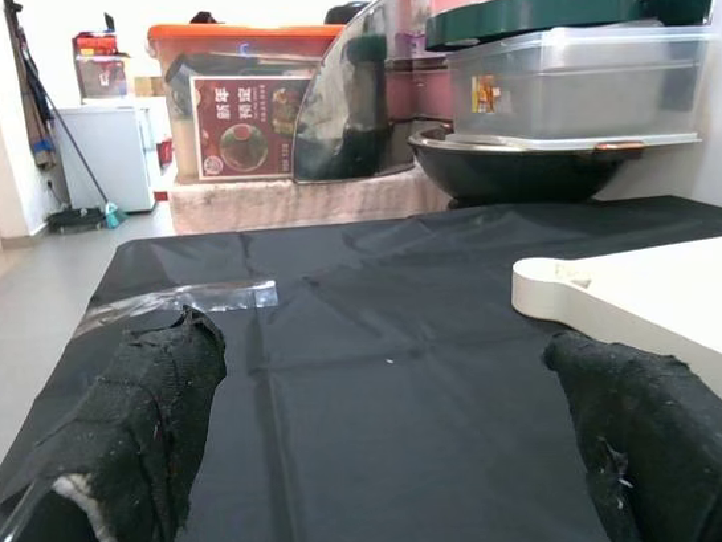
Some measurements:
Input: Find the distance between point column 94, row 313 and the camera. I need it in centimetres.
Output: 41.2 centimetres
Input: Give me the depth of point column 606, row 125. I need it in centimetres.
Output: 67.2 centimetres
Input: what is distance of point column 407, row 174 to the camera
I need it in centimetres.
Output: 99.0 centimetres
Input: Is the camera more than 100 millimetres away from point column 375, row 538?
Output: yes
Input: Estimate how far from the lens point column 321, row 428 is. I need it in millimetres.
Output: 275 millimetres
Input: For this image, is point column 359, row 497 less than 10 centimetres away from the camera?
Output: no
